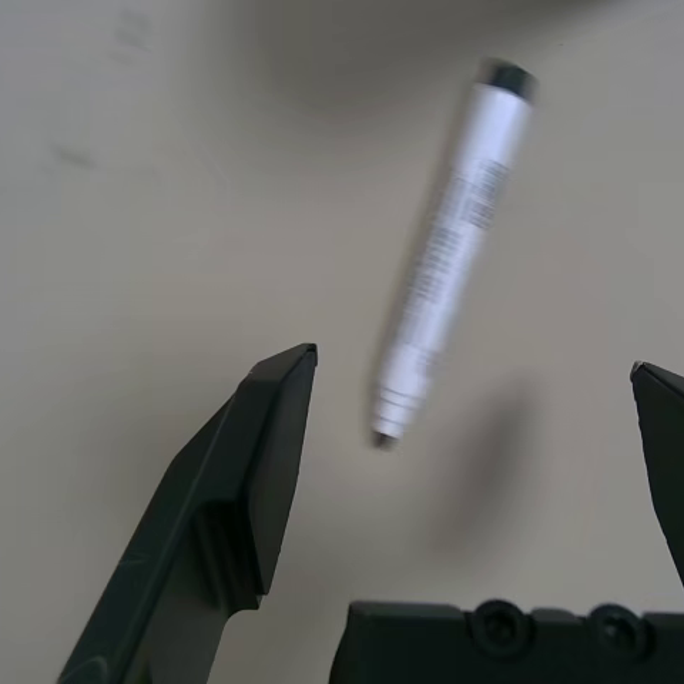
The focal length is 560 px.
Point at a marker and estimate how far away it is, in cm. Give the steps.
Position in the image: (448, 257)
Opposite edges: (386, 446), (514, 64)
Apparent size = √((514 − 386)² + (446 − 64)²) = 403 px
True size ≈ 11.9 cm
Distance = focal length × true size / apparent size = 560 × 11.9 / 403 = 16.5 cm
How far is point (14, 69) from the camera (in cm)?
19.7
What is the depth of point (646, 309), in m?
0.16
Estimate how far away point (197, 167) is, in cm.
18.4
